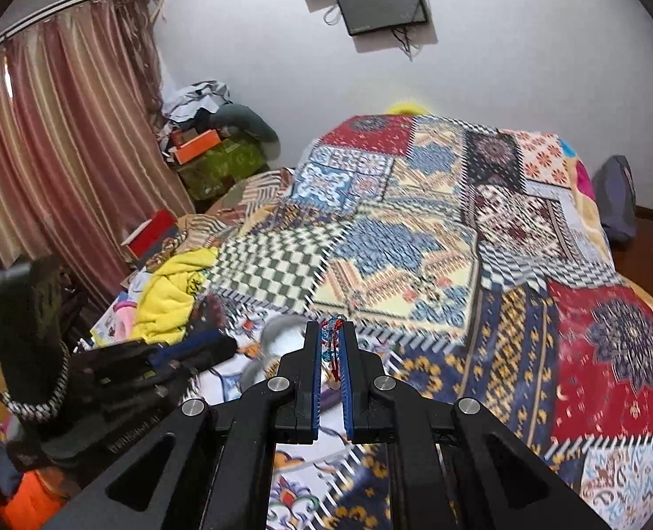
Prompt: Depth comparison between point <135, 420> and point <520, 363>: which is farther?
Response: point <520, 363>

Prompt: Give me the depth of point <413, 244>. Round it.
Response: approximately 31 cm

Prompt: Tell me how much more distant point <162, 215> is than point <346, 242>. Round it.
Response: approximately 79 cm

